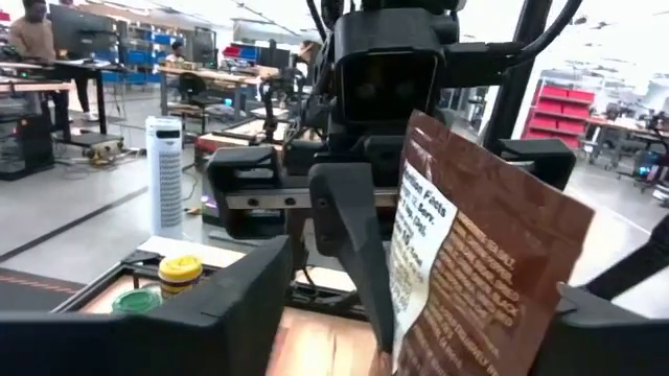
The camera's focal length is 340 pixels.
Q1. If the packet seen at (x=488, y=233) were turned to face toward the yellow jar, which way would it face in the image, left or right?
A1. left

Q2. If this scene were split into depth-ordered layers for compositing, would the layer for the packet seen at (x=488, y=233) sit below the layer for the yellow jar?
A2. no

Q3. A stop to keep the yellow jar from being dragged toward the gripper should go on which side of the yellow jar, right or left, in the camera's view?
A3. right

Q4. Pulled directly away from the camera, would the yellow jar lead the way ahead of the packet seen at (x=488, y=233)?
A4. yes

Q5. Suppose the right side of the image were blacked out. Would the packet seen at (x=488, y=233) be hidden?
A5. yes

